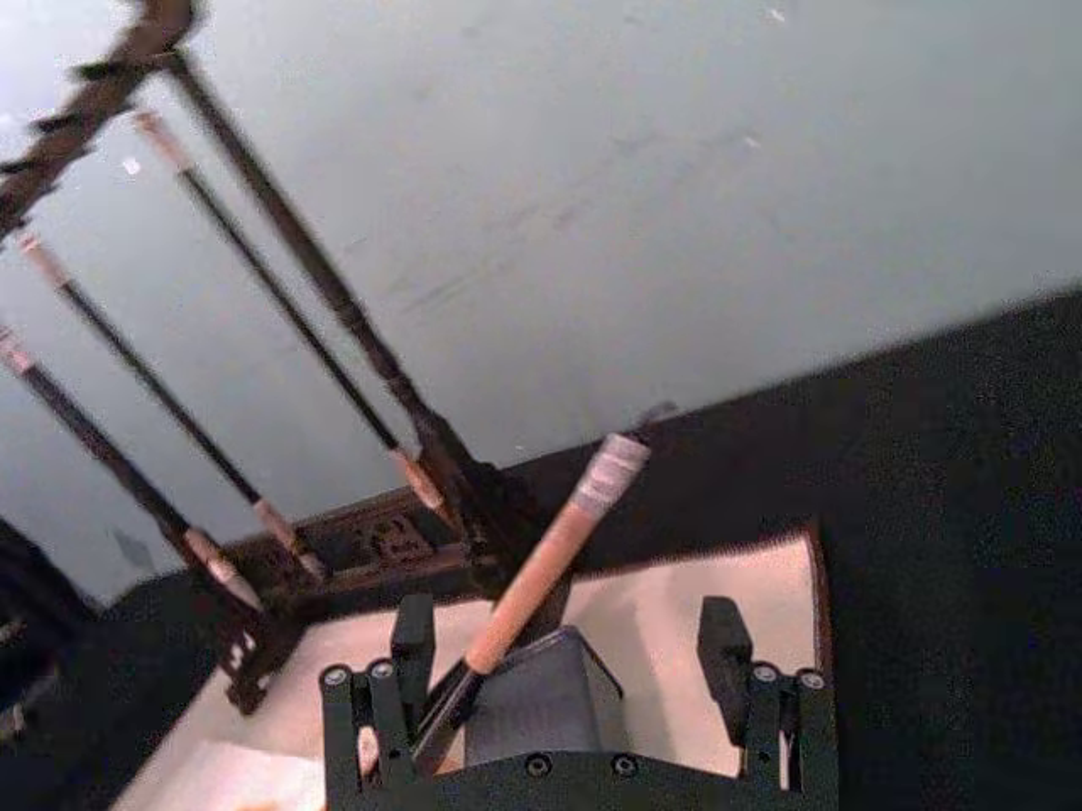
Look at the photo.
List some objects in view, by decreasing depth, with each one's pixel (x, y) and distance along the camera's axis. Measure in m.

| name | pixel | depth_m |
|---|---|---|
| dark wooden brush rack | [259, 595] | 0.472 |
| wooden handled brush | [193, 544] | 0.442 |
| beige mat | [643, 625] | 0.338 |
| wooden handled brush | [619, 460] | 0.246 |

